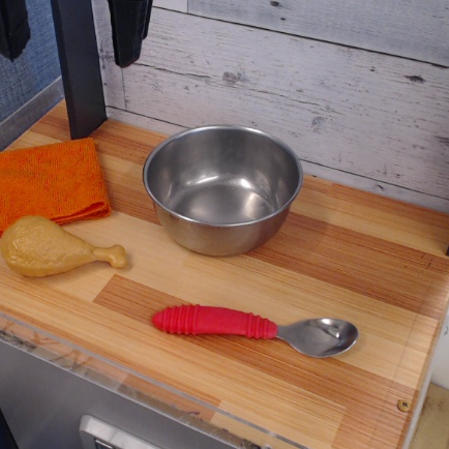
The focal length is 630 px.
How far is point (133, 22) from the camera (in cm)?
27.1
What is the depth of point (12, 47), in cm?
29.1
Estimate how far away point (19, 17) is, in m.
0.296
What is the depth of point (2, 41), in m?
0.285
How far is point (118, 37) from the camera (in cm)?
27.8
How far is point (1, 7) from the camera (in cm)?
27.3
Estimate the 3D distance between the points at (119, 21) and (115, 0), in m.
0.010
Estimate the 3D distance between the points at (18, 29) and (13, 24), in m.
0.006
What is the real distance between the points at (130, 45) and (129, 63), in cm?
1.1
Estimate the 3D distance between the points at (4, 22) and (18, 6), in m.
0.020
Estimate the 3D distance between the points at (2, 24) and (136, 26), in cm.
6.0
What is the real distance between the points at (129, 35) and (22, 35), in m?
0.061
